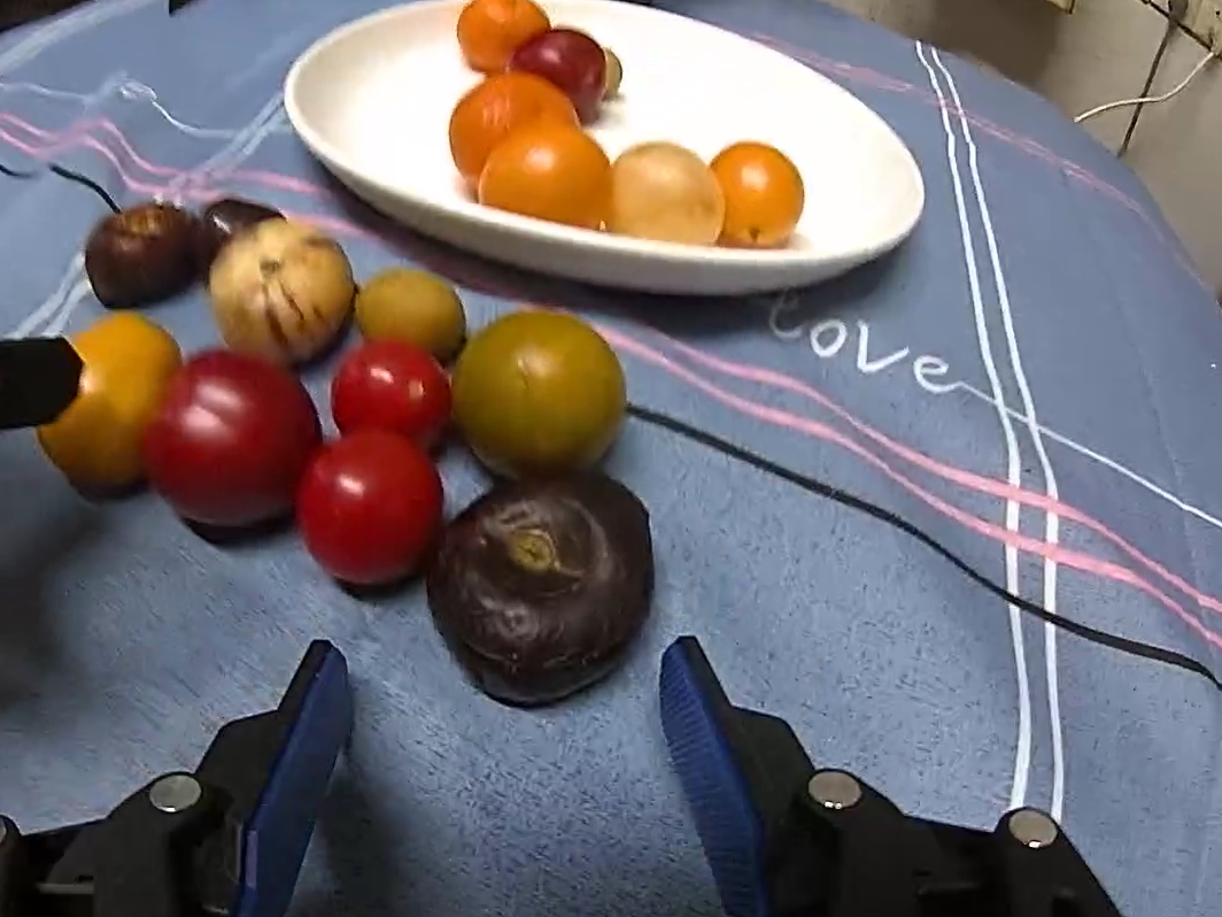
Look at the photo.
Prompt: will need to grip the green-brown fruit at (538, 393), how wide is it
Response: 37 millimetres.

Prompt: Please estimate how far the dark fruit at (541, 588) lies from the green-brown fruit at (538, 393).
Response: 39 millimetres.

